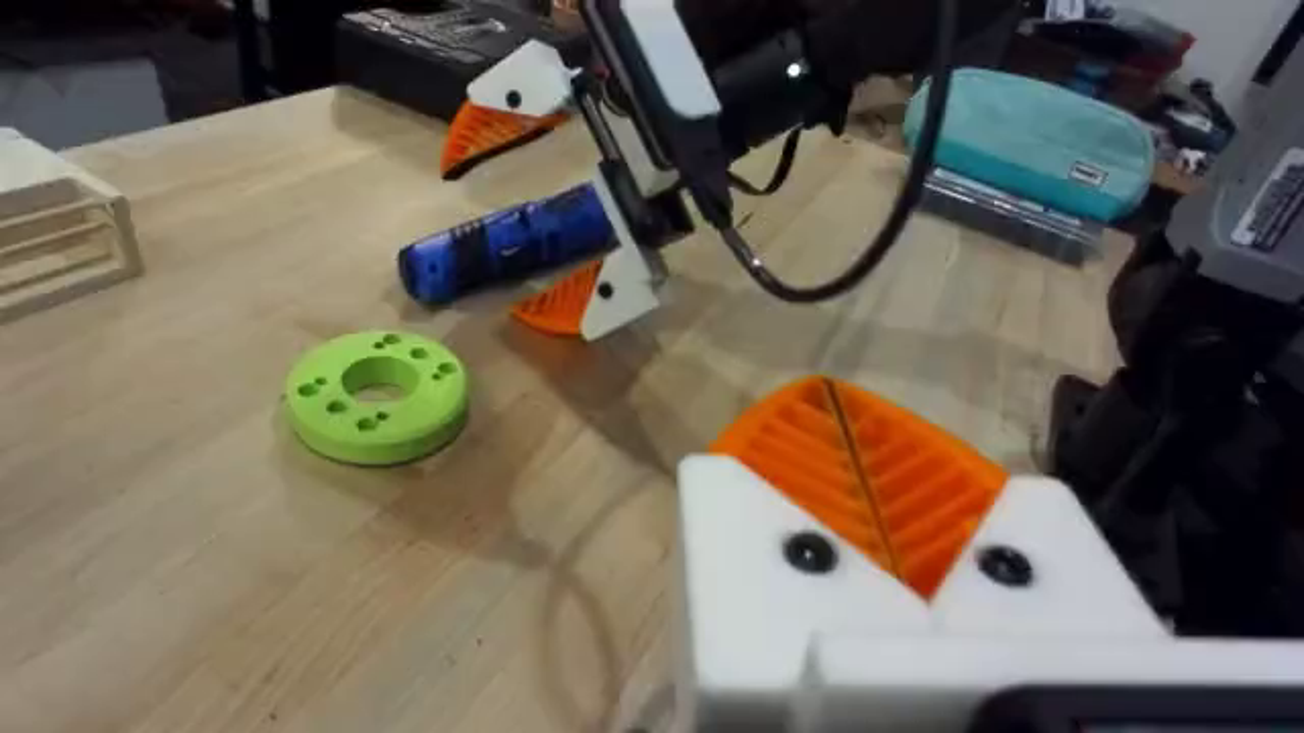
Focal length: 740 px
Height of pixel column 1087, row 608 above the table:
8.0 inches.
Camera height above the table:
11.0 inches.
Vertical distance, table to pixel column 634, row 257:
2.9 inches.
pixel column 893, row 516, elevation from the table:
7.6 inches.
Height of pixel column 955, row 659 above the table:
8.2 inches.
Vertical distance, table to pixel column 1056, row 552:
8.0 inches.
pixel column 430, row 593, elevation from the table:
0.0 inches.
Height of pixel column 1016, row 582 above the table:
7.9 inches.
